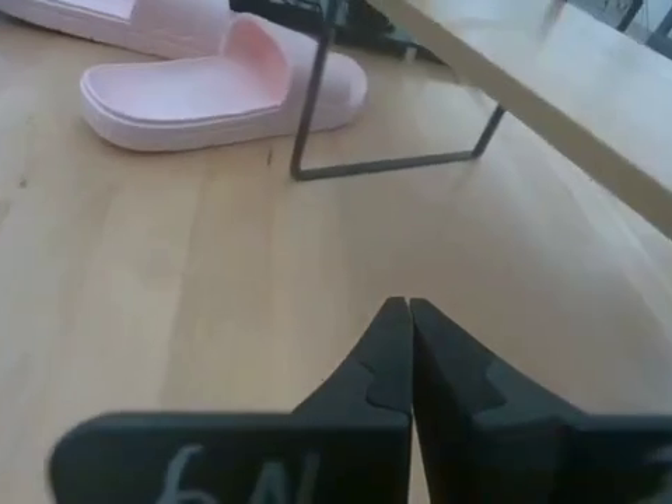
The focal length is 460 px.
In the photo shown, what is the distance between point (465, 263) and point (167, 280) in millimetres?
192

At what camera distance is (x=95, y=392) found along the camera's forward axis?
198 mm

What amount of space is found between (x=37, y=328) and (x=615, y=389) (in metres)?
0.31

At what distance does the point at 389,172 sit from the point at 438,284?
0.12 m

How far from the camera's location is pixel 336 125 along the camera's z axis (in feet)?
1.31

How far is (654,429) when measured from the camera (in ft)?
0.11

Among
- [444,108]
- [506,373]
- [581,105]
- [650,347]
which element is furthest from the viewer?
[444,108]

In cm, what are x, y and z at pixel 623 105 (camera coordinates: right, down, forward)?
(12.5, -6.3, 18.8)

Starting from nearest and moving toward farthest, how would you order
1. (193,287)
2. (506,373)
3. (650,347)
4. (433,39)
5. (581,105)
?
1. (506,373)
2. (581,105)
3. (433,39)
4. (193,287)
5. (650,347)

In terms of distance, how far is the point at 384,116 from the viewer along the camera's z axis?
44.0 cm

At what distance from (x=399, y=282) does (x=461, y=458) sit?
8.83 inches

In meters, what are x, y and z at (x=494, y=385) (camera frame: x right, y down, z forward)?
(0.023, 0.019, 0.064)

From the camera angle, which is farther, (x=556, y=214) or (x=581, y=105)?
(x=556, y=214)

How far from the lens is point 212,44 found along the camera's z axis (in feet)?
1.34

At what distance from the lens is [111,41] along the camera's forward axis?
0.41m

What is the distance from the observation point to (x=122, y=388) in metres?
0.20

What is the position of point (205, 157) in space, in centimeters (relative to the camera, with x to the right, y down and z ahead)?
(-9.2, -6.7, 32.9)

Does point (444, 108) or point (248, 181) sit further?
point (444, 108)

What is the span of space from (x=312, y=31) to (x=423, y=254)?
36.7 cm

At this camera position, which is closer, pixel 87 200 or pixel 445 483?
pixel 445 483

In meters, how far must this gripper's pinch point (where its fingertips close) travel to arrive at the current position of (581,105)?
0.13

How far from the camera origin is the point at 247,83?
35.8 cm

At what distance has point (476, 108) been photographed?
509 millimetres

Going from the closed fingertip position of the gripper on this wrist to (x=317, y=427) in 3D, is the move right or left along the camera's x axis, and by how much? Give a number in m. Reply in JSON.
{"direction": "left", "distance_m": 0.020}

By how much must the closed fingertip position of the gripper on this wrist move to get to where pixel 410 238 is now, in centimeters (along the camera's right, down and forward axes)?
(3.5, -2.8, 21.3)

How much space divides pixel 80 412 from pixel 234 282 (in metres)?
0.09

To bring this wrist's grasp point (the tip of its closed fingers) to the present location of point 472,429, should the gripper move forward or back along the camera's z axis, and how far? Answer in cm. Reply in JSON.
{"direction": "back", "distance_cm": 4.9}
